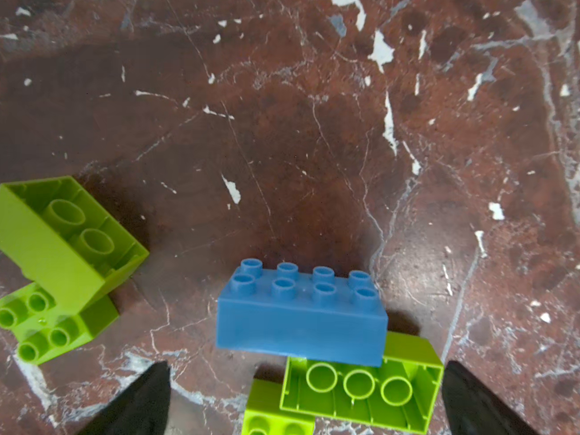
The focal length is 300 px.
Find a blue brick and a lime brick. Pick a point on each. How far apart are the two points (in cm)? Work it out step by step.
Blue brick: pixel (316, 316), depth ~ 11.1 cm
Lime brick: pixel (278, 430), depth ~ 13.4 cm
Gap in the image plane ~ 5.8 cm
Depth gap = 13.4 - 11.1 = 2.3 cm
Distance = sqrt(gap in the image plane**2 + depth gap**2) = sqrt(5.8**2 + 2.3**2) = 6.2 cm
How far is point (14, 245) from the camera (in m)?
0.108
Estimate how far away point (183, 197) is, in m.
0.136
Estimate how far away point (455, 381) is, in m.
0.086
